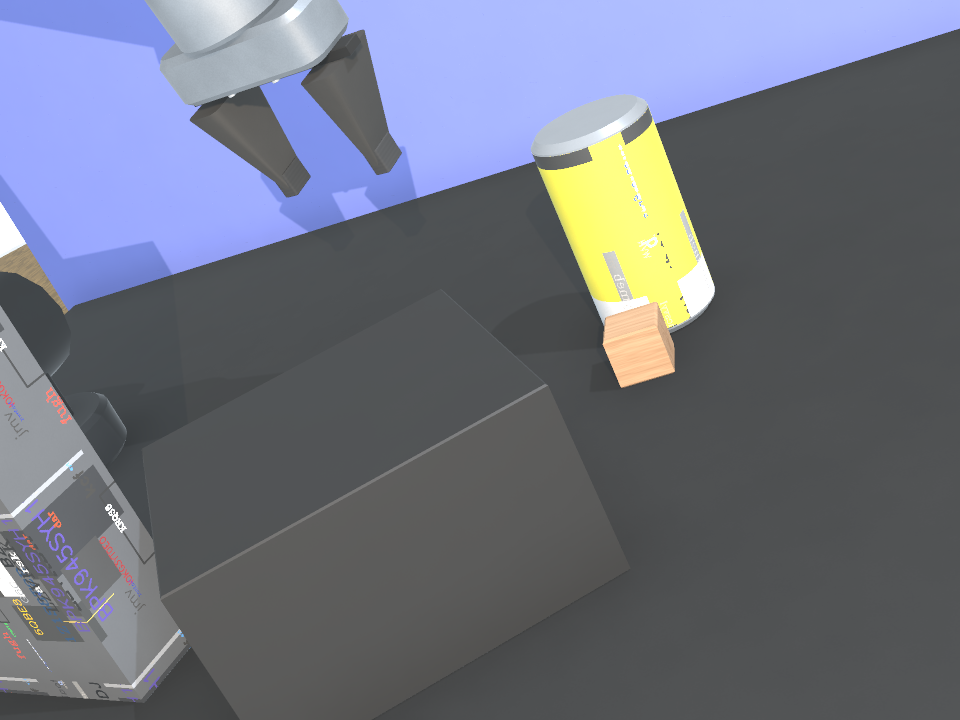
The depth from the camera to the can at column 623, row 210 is 63 cm.
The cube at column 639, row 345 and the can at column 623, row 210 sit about 7 cm from each other.
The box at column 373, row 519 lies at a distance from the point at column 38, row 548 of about 17 cm.
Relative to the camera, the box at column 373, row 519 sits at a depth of 45 cm.
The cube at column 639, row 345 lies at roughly 62 cm from the camera.
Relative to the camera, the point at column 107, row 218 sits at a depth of 120 cm.
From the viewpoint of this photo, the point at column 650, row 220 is 63 cm away.
